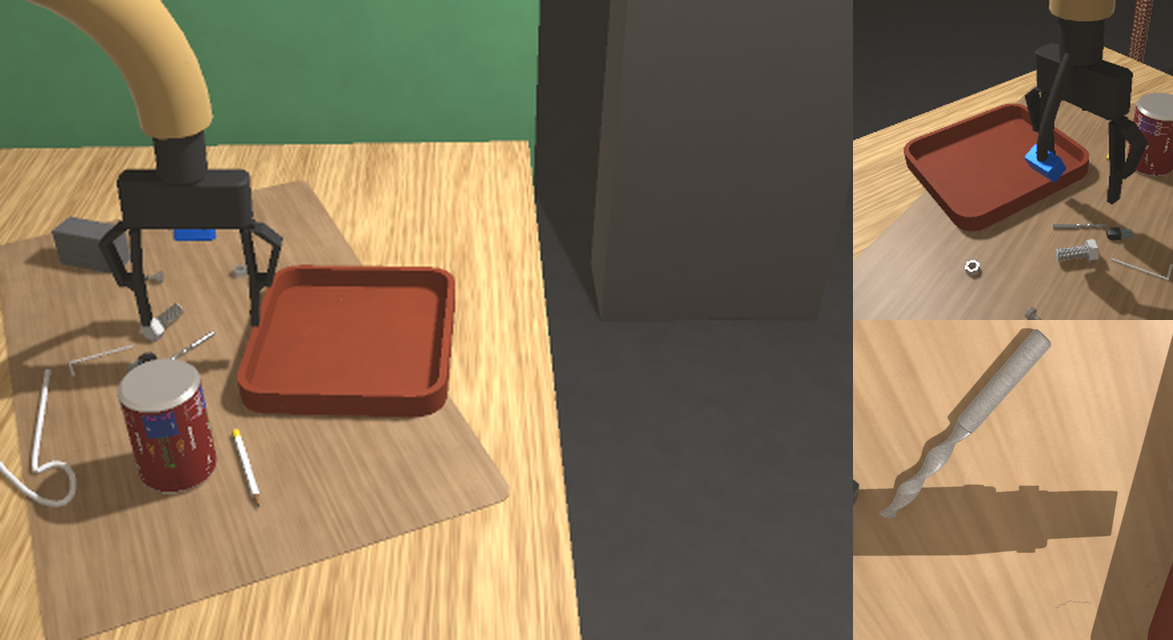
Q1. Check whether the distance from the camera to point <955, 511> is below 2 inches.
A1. No.

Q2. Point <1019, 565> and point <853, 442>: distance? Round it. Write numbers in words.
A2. Three inches.

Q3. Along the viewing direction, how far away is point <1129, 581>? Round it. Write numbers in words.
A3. Six inches.

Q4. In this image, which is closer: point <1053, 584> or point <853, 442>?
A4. Point <853, 442>.

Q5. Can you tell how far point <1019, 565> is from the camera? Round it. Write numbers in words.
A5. Six inches.

